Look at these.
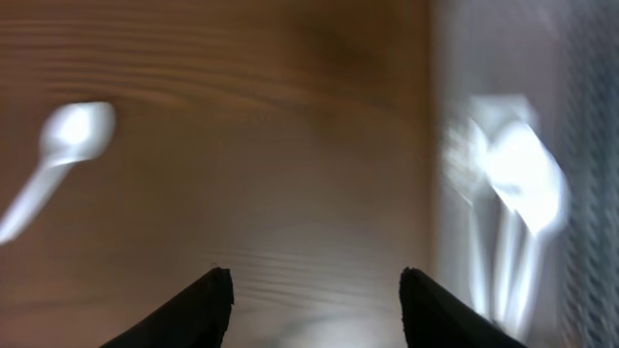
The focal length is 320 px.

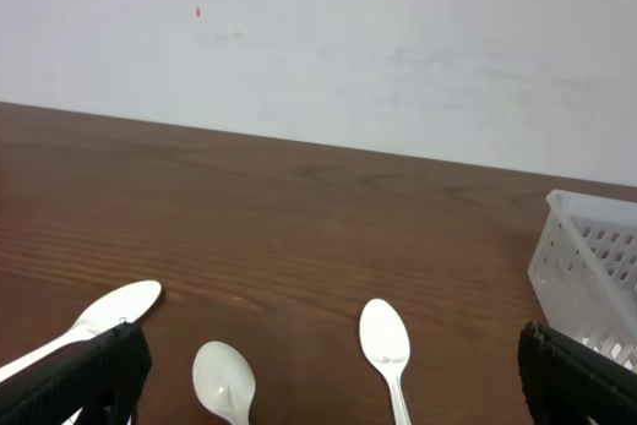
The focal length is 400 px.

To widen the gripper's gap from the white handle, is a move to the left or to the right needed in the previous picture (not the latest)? right
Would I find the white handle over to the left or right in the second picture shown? left
